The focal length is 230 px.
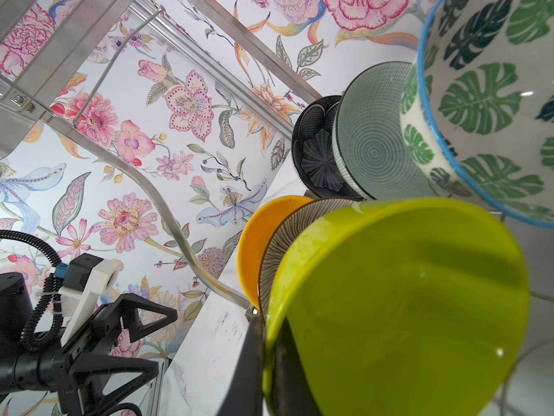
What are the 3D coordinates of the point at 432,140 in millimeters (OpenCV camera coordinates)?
(70, -29, 107)

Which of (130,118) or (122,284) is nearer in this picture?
(130,118)

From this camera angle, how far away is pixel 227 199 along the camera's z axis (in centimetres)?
71.0

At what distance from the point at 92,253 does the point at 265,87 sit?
62.0 cm

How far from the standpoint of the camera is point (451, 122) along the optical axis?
0.16 m

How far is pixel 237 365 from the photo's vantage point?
70 mm

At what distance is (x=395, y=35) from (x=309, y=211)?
1.029 ft

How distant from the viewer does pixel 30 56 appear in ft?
1.65

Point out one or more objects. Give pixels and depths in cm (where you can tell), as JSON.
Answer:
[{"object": "dark navy bowl", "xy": [316, 155], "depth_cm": 29.4}, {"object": "leaf-print bowl", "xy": [518, 108], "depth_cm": 15.5}, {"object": "pale mint bowl", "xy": [373, 144], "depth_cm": 22.6}, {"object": "lime green bowl", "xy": [402, 306]}]

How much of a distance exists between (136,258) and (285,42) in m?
0.63

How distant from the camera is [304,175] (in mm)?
259

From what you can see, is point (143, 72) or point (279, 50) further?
point (143, 72)

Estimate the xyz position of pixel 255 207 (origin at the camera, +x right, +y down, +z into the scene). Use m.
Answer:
(-0.072, -0.005, 0.743)

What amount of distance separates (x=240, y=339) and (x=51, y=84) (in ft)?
1.29

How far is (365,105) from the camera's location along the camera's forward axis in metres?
0.20

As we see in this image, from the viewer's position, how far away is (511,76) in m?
0.15

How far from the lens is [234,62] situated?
1.929ft

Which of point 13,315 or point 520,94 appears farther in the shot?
point 13,315
